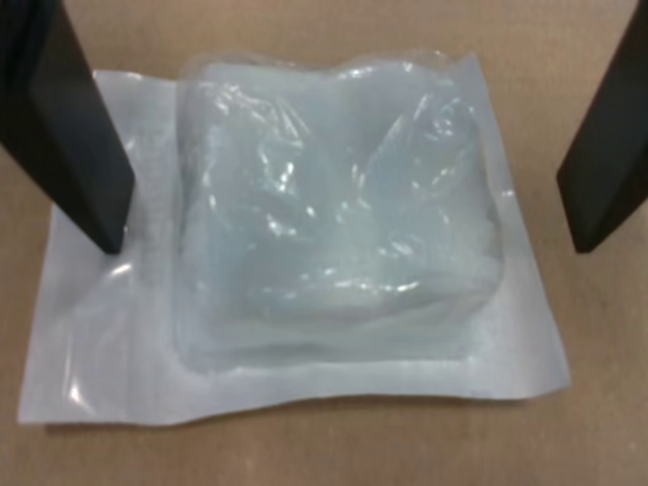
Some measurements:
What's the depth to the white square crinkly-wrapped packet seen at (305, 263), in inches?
4.0 inches
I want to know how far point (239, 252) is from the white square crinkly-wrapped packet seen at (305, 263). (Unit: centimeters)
1.1 centimeters
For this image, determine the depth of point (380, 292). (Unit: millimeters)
101 millimeters
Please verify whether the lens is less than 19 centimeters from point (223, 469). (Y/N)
Y
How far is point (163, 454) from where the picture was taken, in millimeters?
99 millimeters
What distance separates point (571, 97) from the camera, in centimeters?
15.4 centimeters
